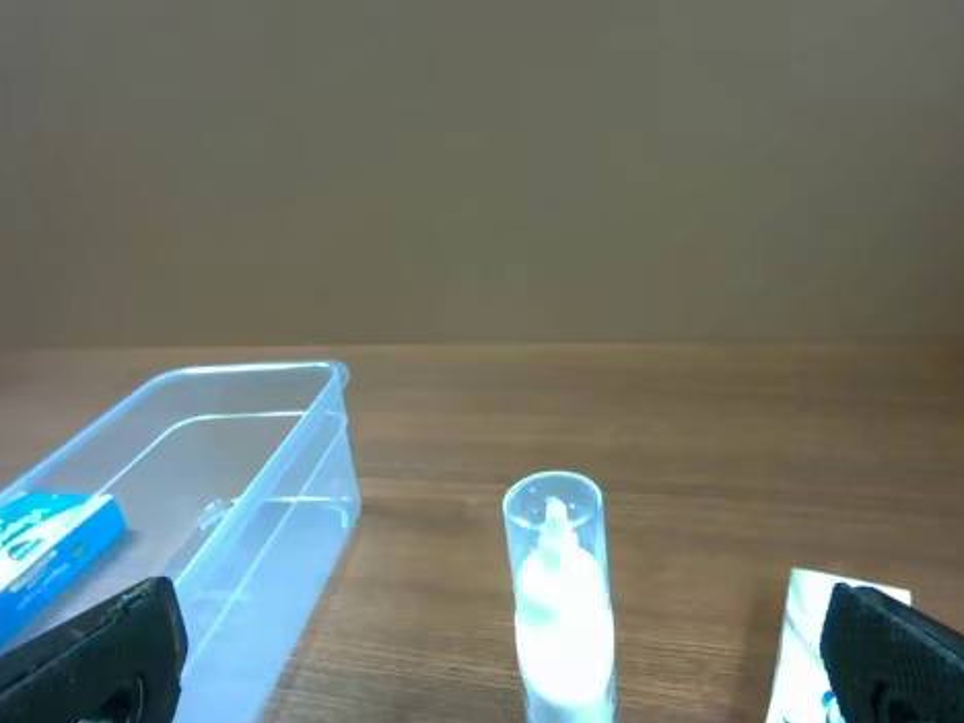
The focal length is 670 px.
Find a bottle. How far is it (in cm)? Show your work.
Position in the image: (553, 501)
Endpoints: (515, 612), (609, 603)
Size in pixels = sqrt((609 - 515)**2 + (612 - 603)**2) = 94 px
Physical size ~ 2.8 cm
Depth = focal length * physical size / size in pixels = 670 * 2.8 / 94 = 20.0 cm
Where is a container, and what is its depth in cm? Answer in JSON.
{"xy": [219, 456], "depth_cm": 42.8}
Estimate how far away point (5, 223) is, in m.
0.71
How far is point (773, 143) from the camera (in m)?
0.51
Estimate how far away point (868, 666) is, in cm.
8.5
